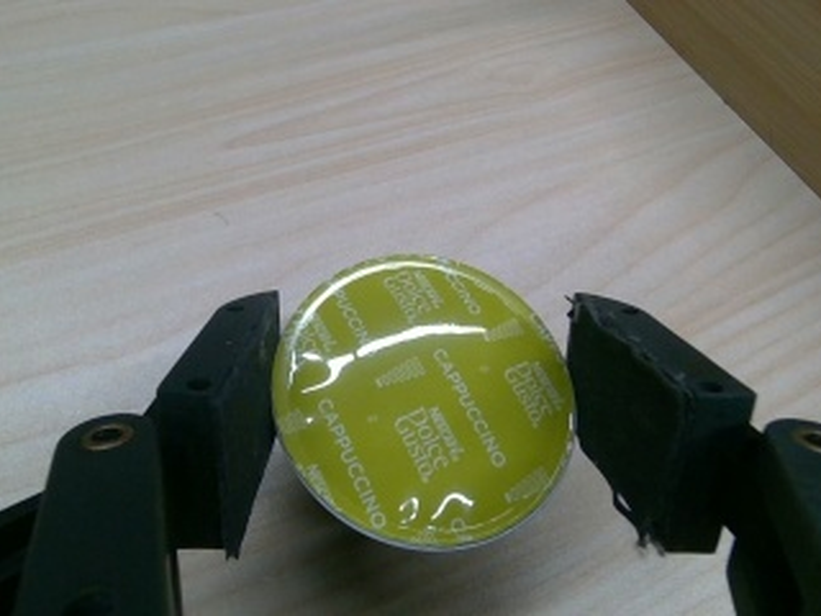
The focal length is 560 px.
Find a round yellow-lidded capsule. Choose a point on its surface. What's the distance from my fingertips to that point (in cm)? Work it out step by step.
Where the fingertips would meet: pixel (424, 345), depth ≈ 11.4 cm
Round yellow-lidded capsule: pixel (424, 391), depth ≈ 8.2 cm
Forward = object depth - fingertip depth = 8.2 - 11.4 = -3.2 cm
Right of the fingertips ≈ -0.3 cm
Down from the fingertips ≈ 0.5 cm
Straight-line distance = √(forward² + right² + down²) = √((-3.2)² + (-0.3)² + 0.5²) = 3.3 cm
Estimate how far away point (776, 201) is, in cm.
17.4
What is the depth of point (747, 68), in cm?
18.5
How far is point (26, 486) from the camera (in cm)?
11.4
